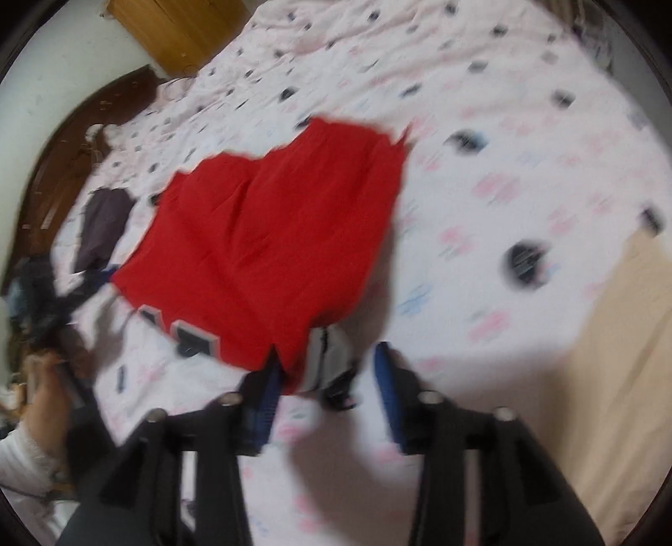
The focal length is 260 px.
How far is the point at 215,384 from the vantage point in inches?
6.46

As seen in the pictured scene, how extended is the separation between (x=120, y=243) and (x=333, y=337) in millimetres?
524

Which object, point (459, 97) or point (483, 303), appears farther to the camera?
point (459, 97)

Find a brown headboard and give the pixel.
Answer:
(63, 139)

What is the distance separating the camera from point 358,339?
144 millimetres

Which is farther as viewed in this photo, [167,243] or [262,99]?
[262,99]

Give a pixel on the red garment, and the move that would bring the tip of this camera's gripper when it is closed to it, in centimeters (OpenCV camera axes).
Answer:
[269, 235], offset (-4.0, -6.7, 3.3)

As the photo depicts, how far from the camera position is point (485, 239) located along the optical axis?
0.132 m

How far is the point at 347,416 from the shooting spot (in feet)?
0.417

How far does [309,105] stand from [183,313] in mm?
296

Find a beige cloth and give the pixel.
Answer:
(622, 336)

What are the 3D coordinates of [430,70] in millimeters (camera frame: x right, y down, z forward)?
(129, -271, 228)

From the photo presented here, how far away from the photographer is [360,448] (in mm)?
115

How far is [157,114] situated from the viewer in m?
0.774

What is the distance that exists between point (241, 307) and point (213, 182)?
161 mm

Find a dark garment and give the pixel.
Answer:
[101,227]

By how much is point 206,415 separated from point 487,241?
16.1 cm

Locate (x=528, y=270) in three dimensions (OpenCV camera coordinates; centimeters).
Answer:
(11.2, -0.7, 11.4)

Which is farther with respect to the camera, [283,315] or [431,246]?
[431,246]

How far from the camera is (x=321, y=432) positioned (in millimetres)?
126

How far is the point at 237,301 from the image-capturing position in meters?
0.160
